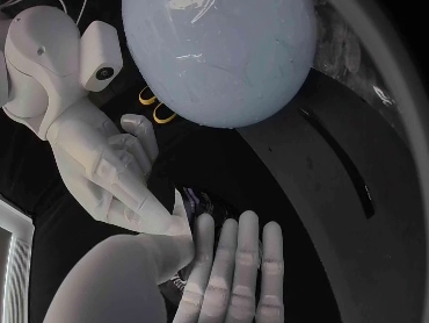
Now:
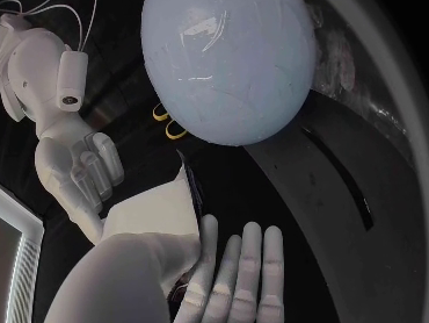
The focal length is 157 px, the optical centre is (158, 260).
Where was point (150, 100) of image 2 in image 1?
[136, 86]
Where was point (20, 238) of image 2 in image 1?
[10, 239]
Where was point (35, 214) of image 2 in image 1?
[24, 212]
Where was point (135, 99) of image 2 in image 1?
[121, 85]
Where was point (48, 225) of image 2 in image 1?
[37, 223]
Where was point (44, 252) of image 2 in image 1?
[35, 251]
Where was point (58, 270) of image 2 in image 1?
[51, 267]
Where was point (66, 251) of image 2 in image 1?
[58, 248]
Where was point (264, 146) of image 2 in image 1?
[260, 129]
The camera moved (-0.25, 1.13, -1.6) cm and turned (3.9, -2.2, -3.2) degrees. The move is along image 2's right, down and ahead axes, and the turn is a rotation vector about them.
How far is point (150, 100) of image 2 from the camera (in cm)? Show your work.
Match in image 1: (136, 86)
Lens distortion: too large to triangulate
Estimated depth: about 86.0 cm
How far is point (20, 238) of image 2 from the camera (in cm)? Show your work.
Match in image 1: (10, 239)
Lens distortion: too large to triangulate
Estimated depth: about 113.4 cm
